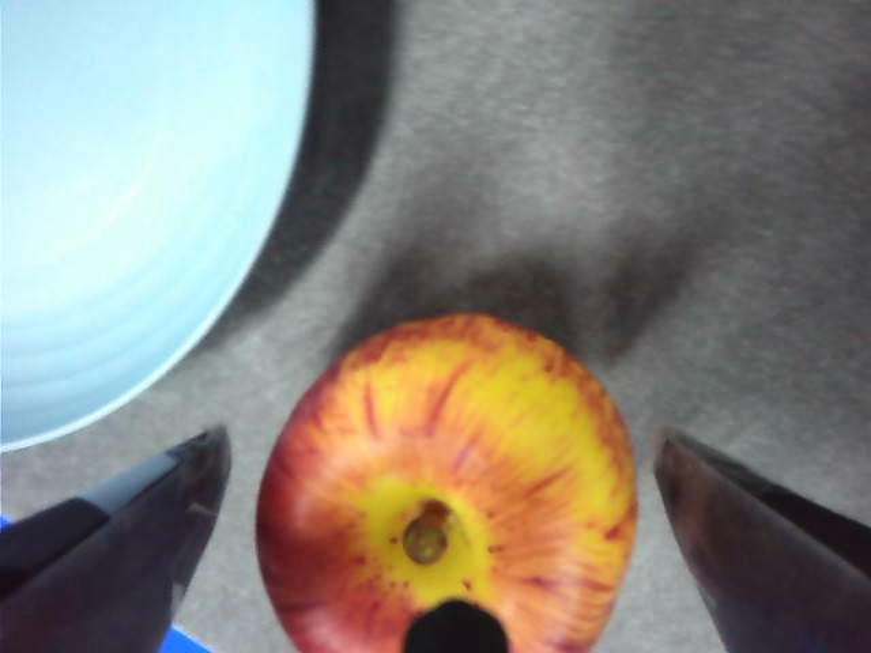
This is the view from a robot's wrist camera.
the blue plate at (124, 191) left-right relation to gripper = Left.
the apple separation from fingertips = 0.04 metres.
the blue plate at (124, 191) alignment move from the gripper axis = Left by 0.08 metres, up by 0.05 metres.
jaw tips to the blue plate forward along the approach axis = 0.04 metres.
